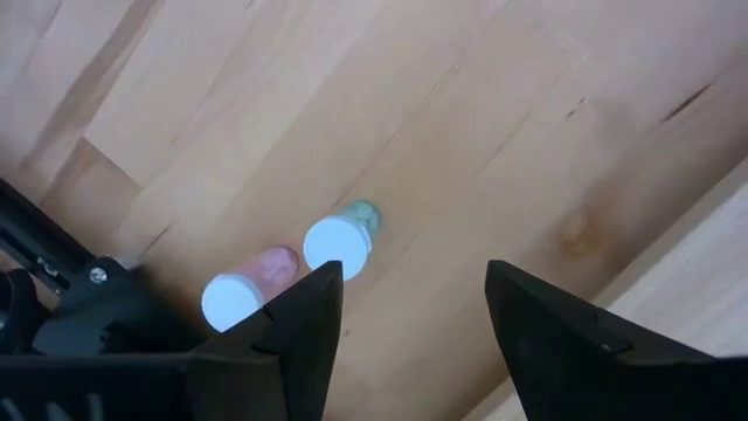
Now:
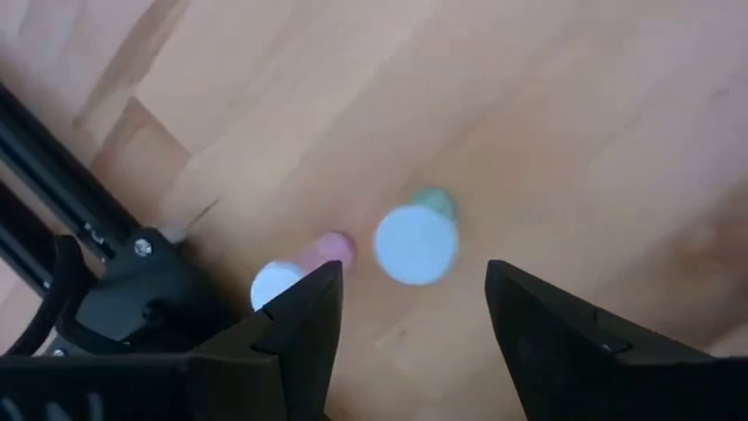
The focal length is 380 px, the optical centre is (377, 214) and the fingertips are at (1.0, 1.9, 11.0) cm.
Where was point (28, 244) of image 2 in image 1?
out of view
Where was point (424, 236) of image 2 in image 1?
[342, 241]
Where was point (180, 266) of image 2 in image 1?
[136, 290]
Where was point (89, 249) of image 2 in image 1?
[42, 283]
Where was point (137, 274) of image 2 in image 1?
[93, 301]
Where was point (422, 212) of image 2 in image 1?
[340, 222]
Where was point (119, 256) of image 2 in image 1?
[74, 286]
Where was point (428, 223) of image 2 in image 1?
[344, 230]
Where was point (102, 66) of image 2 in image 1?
[50, 110]
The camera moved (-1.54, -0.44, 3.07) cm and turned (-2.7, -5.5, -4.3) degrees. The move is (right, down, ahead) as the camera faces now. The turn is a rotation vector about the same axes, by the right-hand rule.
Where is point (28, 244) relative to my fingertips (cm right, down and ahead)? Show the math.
In image 1: out of view, so can't triangulate
Depth by eye ~ 23.2 cm
Right of the camera ~ -21.6 cm
Down from the camera ~ 1.9 cm
Offset = (right, down, depth) - fingertips = (-21.6, 1.9, 23.2) - (1.0, 1.9, 11.0) = (-22.6, 0.0, 12.2) cm
Between the fingers? no
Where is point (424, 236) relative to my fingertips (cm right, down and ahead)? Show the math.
In image 1: (342, 241)
Lens distortion: small
Without the rotation = (342, 241) rotated by (2.7, 5.5, 4.3) degrees = (377, 222)
Parallax in x = 377 - 424 = -47 px
Pixels from centre = 377 - 377 = 0 px
Depth = (focal length * move right - pixels from centre * move ahead) / parallax = (380 * (-1.54) - 0 * 3.07) / (-47) = (-585.2 - 0) / (-47) = -585.2 / (-47) = 12.5 cm
Right of the camera = (x - centre x) * depth / focal length = (424 - 377) * 12.5 / 380 = 1.5 cm
Down from the camera = (y - centre y) * depth / focal length = (236 - 214) * 12.5 / 380 = 0.7 cm
Offset = (right, down, depth) - fingertips = (1.5, 0.7, 12.5) - (1.0, 1.9, 11.0) = (0.5, -1.2, 1.5) cm
Between the fingers? no
